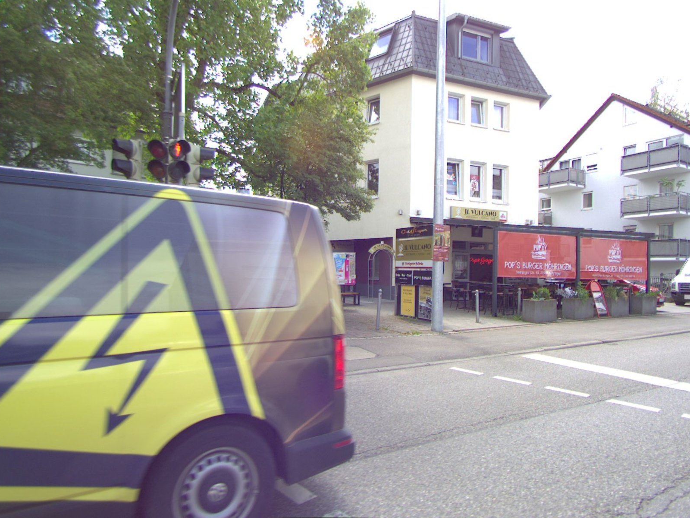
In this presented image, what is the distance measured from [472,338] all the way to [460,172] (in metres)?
11.6

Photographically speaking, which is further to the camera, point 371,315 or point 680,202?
point 680,202

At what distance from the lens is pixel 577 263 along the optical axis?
580 inches

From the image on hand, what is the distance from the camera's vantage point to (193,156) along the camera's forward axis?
6.03 meters

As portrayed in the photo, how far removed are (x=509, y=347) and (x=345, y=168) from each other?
250 inches

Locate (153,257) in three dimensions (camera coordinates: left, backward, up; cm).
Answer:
(95, -207, 1)

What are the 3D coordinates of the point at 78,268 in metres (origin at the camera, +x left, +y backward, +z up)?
(1.21, -1.88, -0.04)

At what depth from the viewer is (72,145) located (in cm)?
590

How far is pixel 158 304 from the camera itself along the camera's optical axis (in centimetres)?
204

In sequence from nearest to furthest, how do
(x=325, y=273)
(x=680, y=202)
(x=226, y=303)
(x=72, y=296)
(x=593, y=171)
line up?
(x=72, y=296), (x=226, y=303), (x=325, y=273), (x=680, y=202), (x=593, y=171)

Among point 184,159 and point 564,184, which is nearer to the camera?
point 184,159

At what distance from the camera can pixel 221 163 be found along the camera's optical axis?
11379mm

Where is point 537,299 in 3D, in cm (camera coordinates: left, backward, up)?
(-541, -1218, -111)

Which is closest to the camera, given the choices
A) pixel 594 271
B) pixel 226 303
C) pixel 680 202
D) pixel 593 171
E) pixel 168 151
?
pixel 226 303

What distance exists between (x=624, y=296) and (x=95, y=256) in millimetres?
16866

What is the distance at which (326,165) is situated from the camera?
1173cm

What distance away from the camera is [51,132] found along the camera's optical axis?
547 cm

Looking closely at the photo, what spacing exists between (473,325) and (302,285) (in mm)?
8931

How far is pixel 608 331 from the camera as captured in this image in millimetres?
10281

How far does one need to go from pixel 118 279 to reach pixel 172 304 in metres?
0.26

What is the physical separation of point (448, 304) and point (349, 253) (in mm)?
13354

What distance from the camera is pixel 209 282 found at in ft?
7.23
